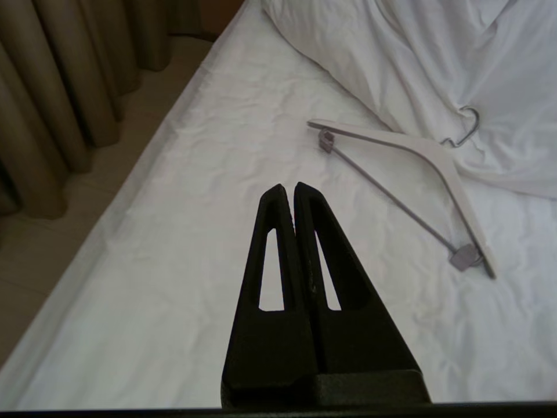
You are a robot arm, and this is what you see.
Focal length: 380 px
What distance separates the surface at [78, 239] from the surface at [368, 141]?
Somewhere around 1020 mm.
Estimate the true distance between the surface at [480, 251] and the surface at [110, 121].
Estimated: 1282 mm.
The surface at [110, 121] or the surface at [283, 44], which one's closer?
It looks like the surface at [283, 44] is nearer.
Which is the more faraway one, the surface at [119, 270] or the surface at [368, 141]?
Farther: the surface at [368, 141]
